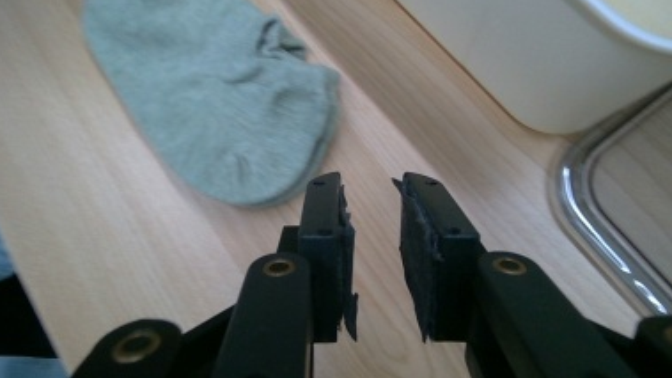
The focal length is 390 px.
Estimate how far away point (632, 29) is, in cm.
9.7
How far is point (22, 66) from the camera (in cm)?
20.0
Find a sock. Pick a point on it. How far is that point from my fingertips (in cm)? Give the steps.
Where the fingertips would meet: at (370, 199), depth: about 11.2 cm
Sock: at (213, 98), depth: about 17.9 cm
Ahead = object depth - fingertip depth = 17.9 - 11.2 = 6.7 cm
Right of the fingertips: about -6.7 cm
Down from the fingertips: about -4.3 cm
Distance = sqrt(ahead^2 + right^2 + down^2) = sqrt(6.7^2 + (-6.7)^2 + (-4.3)^2) = 10.4 cm
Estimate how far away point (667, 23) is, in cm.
15.8
